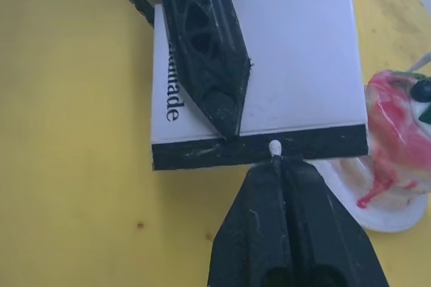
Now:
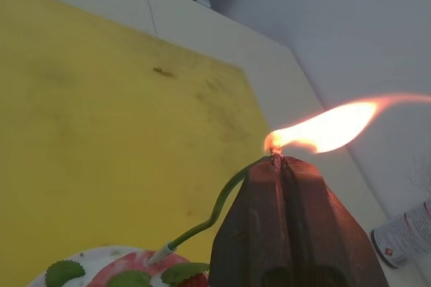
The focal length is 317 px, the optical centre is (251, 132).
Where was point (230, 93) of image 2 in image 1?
out of view
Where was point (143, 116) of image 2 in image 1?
hidden
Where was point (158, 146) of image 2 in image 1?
hidden
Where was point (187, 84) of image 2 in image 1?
out of view
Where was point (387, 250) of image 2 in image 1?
out of view
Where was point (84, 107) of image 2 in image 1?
out of view
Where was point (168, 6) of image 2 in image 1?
out of view
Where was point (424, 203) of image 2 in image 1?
out of view
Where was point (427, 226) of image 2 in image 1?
out of view
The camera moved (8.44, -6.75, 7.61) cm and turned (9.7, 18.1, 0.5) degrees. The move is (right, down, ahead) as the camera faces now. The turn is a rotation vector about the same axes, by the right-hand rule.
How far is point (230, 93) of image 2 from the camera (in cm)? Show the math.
Same point in image 1: out of view, so can't triangulate
Depth by eye ≈ 46.3 cm
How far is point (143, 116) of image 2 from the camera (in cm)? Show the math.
Same point in image 1: hidden, so can't triangulate
Depth by eye ≈ 32.5 cm
